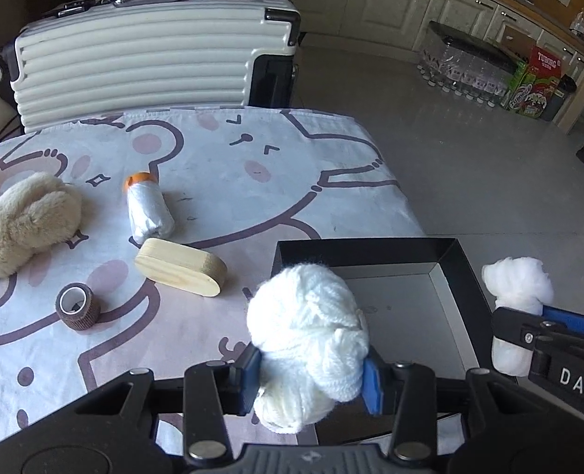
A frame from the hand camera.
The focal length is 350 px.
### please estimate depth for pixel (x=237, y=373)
~10.4 cm

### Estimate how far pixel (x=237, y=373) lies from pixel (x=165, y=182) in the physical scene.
~37.2 cm

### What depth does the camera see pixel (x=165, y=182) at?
~42.7 cm

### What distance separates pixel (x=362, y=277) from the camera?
~37.2 cm

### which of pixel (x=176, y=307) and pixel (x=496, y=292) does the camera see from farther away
pixel (x=176, y=307)

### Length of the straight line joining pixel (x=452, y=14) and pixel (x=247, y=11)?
~123.5 cm

